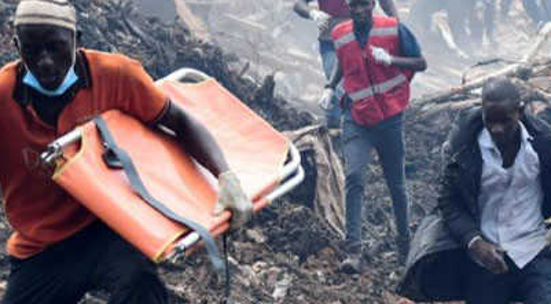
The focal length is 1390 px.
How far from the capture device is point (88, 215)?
5.33m

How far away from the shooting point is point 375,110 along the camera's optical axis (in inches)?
430

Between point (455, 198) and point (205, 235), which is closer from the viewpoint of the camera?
point (205, 235)

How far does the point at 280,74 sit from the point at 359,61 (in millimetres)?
7927

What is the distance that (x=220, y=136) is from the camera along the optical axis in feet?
20.0

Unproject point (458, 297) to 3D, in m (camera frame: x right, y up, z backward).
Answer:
(1.06, -0.84, -8.03)

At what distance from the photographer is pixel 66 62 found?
17.2 ft

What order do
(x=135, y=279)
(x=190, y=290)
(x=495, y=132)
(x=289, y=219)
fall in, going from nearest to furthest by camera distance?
(x=135, y=279) → (x=495, y=132) → (x=190, y=290) → (x=289, y=219)

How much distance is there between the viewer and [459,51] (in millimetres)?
22109

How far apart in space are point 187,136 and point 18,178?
2.33 ft

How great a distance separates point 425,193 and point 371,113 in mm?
2374

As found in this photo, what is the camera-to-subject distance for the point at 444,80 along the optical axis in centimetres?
2012

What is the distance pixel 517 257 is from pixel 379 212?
4.90m

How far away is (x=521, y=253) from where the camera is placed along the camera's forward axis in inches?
301

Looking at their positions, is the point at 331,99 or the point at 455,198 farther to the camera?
the point at 331,99

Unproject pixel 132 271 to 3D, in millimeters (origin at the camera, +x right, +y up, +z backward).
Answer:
(-528, -441, -5106)

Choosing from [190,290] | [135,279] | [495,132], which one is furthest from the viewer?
[190,290]

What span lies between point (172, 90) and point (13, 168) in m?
1.04

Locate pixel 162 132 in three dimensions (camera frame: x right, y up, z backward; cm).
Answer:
(-46, 8, -560)

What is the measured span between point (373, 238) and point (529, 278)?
4.10 meters

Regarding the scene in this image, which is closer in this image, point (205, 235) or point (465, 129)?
point (205, 235)

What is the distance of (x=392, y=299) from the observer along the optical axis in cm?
1015

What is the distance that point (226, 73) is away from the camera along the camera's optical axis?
535 inches
